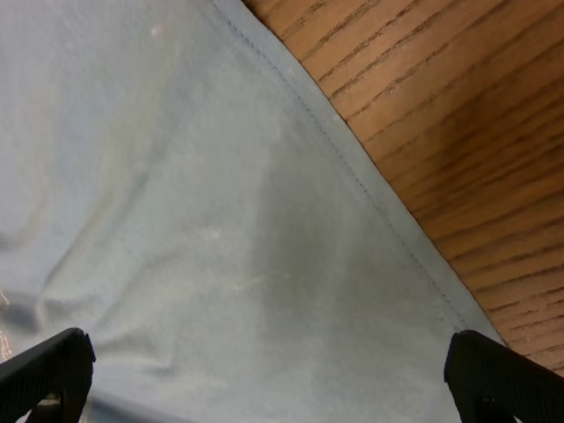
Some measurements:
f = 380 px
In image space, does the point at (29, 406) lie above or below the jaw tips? below
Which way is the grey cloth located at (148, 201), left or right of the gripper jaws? left
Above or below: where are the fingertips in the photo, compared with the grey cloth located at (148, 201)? below
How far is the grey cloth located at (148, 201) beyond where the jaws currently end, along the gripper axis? around 109 millimeters
